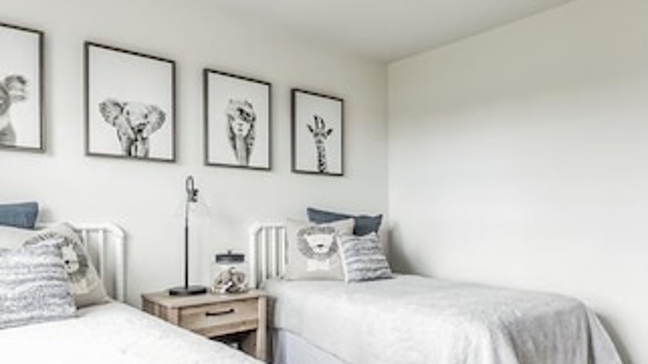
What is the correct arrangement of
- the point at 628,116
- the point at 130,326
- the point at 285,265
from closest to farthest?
the point at 130,326 < the point at 628,116 < the point at 285,265

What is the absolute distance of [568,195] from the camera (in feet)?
10.2

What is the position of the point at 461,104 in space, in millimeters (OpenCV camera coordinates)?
(1056, -577, 3880)

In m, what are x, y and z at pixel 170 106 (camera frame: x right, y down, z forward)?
(-0.90, -0.44, 3.32)

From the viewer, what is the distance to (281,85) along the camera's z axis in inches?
152

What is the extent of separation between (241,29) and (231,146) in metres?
0.80

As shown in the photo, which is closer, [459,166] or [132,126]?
[132,126]

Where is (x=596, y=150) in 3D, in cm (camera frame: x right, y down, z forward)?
(166, -19, 298)

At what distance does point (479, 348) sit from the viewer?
2.08 meters

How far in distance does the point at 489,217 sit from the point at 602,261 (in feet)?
2.85

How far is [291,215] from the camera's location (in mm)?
3847

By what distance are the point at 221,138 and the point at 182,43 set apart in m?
0.61

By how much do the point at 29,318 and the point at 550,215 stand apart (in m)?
2.82

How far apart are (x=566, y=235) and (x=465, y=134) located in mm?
1107

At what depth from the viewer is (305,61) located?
4.00 metres

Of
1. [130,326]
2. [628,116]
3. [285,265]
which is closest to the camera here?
[130,326]

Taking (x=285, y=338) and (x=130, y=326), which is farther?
(x=285, y=338)

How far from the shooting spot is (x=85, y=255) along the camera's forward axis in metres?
2.65

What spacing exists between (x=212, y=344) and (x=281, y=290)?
58.0 inches

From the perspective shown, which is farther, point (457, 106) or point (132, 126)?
point (457, 106)

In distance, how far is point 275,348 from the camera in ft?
11.0

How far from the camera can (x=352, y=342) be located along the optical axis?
104 inches

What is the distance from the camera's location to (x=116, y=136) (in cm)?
312
